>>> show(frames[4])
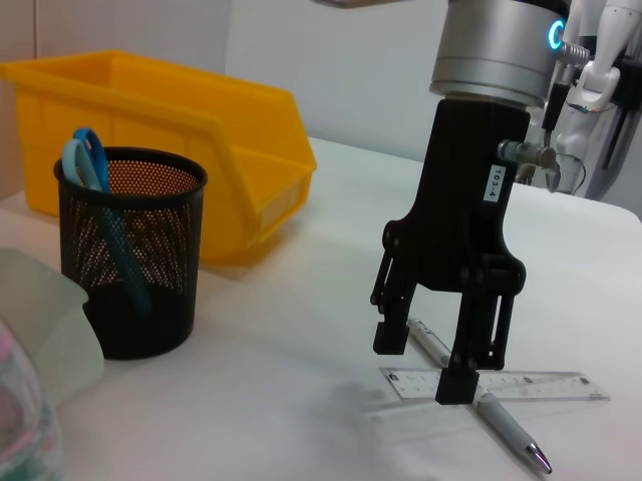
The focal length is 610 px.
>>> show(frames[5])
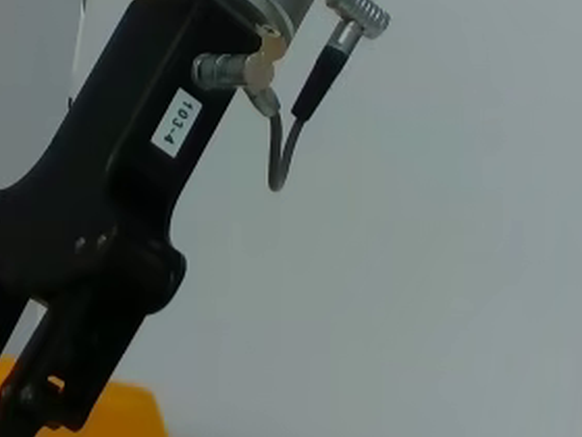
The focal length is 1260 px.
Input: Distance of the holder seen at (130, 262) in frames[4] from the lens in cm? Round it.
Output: 33 cm
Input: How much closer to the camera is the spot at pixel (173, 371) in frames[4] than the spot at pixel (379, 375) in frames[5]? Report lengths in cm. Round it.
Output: 50 cm
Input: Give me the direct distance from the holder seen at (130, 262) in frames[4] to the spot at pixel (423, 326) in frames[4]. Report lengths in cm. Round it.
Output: 20 cm
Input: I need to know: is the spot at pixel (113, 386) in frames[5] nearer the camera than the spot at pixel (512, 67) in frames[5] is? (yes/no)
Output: yes
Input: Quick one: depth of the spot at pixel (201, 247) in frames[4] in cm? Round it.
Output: 47 cm
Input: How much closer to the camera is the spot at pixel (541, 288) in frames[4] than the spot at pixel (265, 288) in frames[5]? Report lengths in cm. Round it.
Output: 34 cm
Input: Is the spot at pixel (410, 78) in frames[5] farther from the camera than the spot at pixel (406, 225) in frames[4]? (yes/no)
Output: yes
